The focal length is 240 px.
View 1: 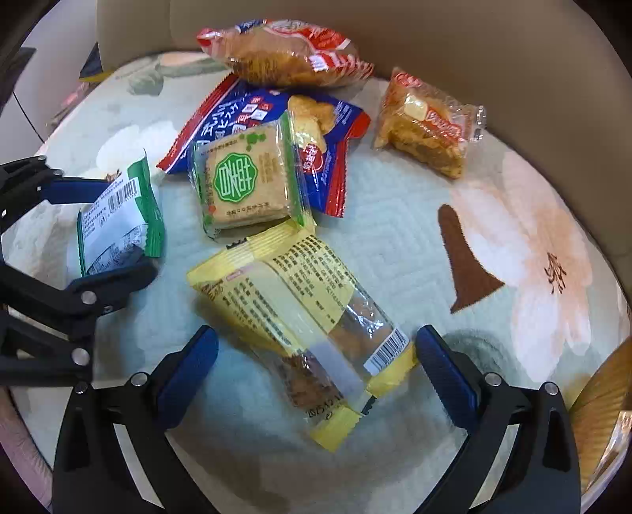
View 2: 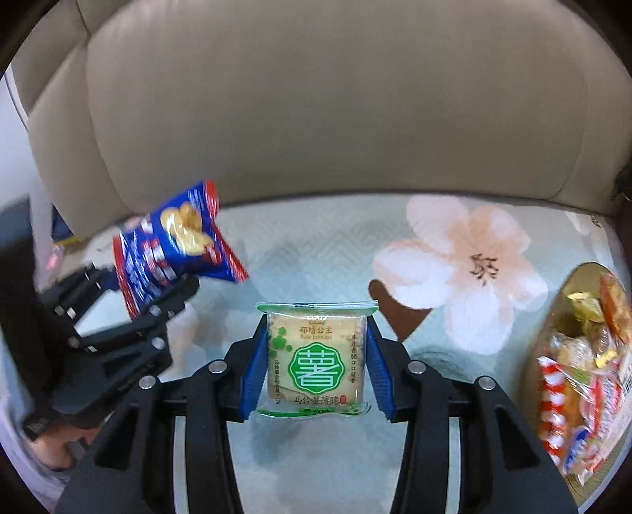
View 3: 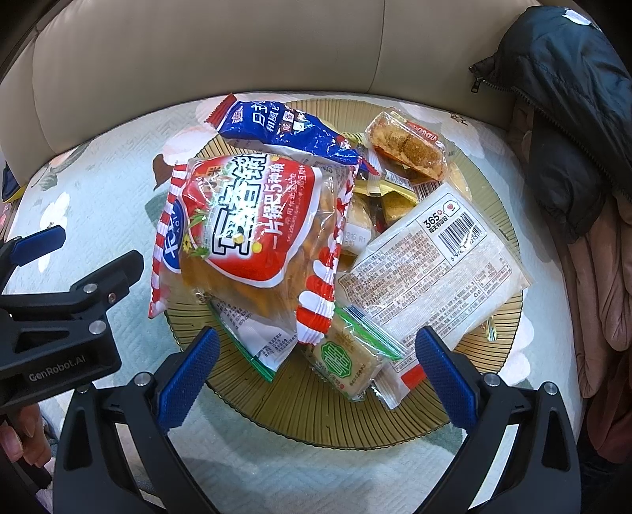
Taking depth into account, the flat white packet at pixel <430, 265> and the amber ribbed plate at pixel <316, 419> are 4.2 in apart.
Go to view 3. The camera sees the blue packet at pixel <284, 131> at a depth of 4.4 in.
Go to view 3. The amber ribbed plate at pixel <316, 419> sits 4.2 in from the camera.
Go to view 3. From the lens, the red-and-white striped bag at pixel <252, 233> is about 3.5 in away.
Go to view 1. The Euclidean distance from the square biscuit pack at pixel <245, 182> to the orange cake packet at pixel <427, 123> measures 3.9 in.
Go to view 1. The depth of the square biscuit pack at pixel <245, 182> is 3.7 in.
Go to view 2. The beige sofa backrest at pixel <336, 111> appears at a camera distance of 7.9 in.
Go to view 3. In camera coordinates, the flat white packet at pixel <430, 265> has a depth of 5.1 in.
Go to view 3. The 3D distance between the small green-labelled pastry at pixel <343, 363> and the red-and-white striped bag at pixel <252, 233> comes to 3.2 in.
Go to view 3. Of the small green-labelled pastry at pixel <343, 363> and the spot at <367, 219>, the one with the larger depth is the spot at <367, 219>.
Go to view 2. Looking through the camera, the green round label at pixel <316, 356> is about 4.0 in away.
